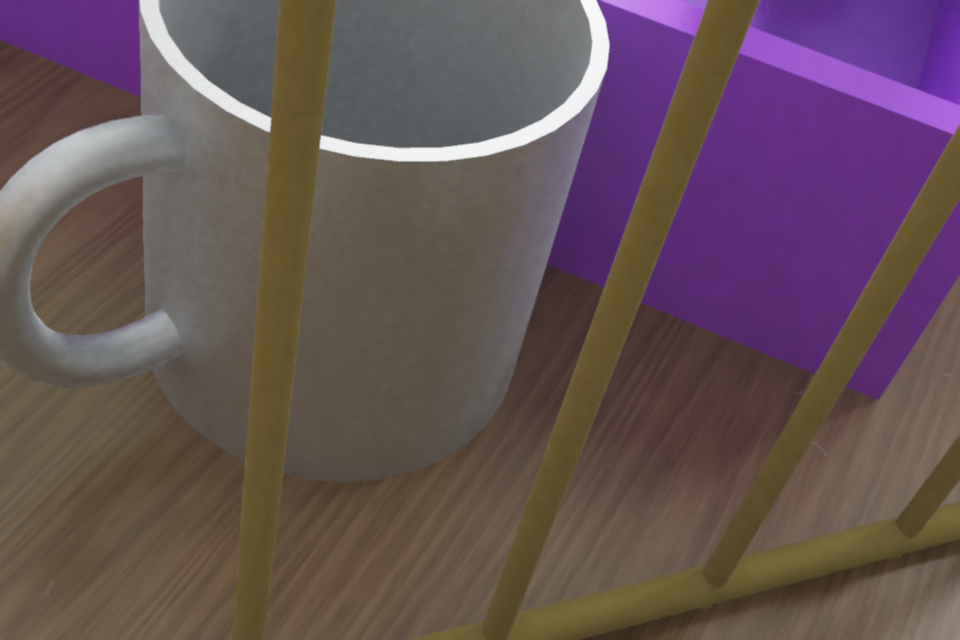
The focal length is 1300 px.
Let me know the depth of the mug seen at x=383, y=223.
1. 2.9cm
2. 5.6cm
3. 10.9cm
4. 21.3cm
Answer:
4
Let me know the depth of pixel x=654, y=63.
1. 48.3cm
2. 27.2cm
Answer:
2
Let me know the depth of pixel x=418, y=624.
1. 24.8cm
2. 14.6cm
Answer:
1
Let me know the depth of pixel x=748, y=333.
1. 16.5cm
2. 31.1cm
Answer:
2
Let me know the depth of pixel x=727, y=49.
1. 30.4cm
2. 14.1cm
Answer:
2
Let me know the depth of pixel x=598, y=116.
1. 28.6cm
2. 146.9cm
3. 49.3cm
4. 85.1cm
Answer:
1
Can you tell how far pixel x=443, y=133 is from the camera?
1. 29.4cm
2. 18.2cm
3. 11.2cm
Answer:
1
